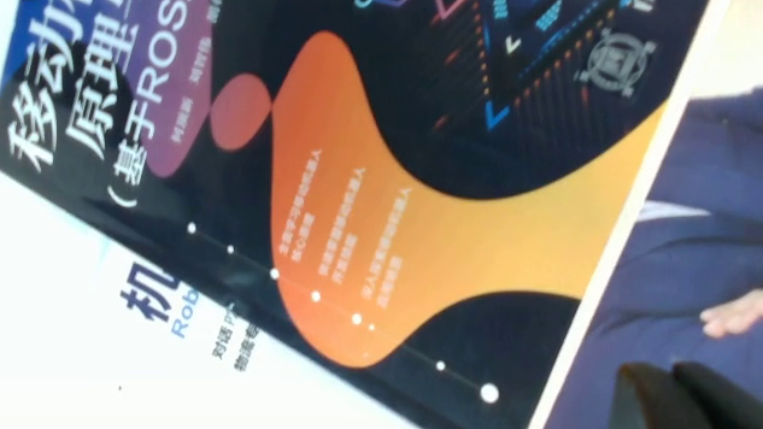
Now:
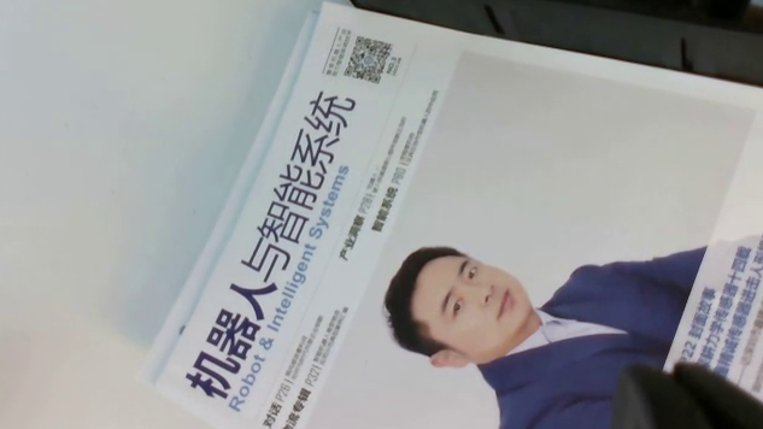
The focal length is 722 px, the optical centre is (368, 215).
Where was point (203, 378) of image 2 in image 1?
[139, 297]
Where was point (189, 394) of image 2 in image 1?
[127, 316]
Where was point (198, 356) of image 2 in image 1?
[131, 267]
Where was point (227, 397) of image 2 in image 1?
[168, 320]
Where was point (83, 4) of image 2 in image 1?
out of view
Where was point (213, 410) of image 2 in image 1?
[155, 336]
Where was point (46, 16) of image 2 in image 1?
out of view
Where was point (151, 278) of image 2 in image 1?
hidden
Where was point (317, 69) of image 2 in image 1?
out of view
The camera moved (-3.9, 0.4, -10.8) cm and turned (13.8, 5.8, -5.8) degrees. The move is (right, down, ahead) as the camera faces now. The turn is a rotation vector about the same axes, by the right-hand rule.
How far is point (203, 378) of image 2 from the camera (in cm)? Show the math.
Match in image 1: (139, 297)
Lens distortion: small
With the camera's turn undone = (139, 297) rotated by (-13.8, -5.8, 5.8) degrees = (22, 458)
Shift in x = 22 - 203 = -181 px
Pixels from centre = 22 - 368 = -346 px
Depth = (focal length * move right - pixels from centre * move ahead) / shift = (722 * (-3.9) - (-346) * (-10.8)) / (-181) = (-2815.8 - 3736.8) / (-181) = -6552.6 / (-181) = 36.2 cm
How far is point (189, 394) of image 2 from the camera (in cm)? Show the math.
Match in image 1: (127, 316)
Lens distortion: small
With the camera's turn undone = (127, 316) rotated by (-13.8, -5.8, 5.8) degrees = (4, 479)
Shift in x = 4 - 189 = -185 px
Pixels from centre = 4 - 368 = -364 px
Depth = (focal length * move right - pixels from centre * move ahead) / shift = (722 * (-3.9) - (-364) * (-10.8)) / (-185) = (-2815.8 - 3931.2) / (-185) = -6747 / (-185) = 36.5 cm
